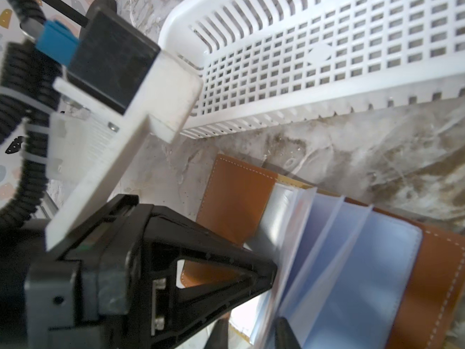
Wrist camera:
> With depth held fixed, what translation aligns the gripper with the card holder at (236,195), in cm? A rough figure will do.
left: 1 / up: 1
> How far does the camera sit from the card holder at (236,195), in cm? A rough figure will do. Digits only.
17
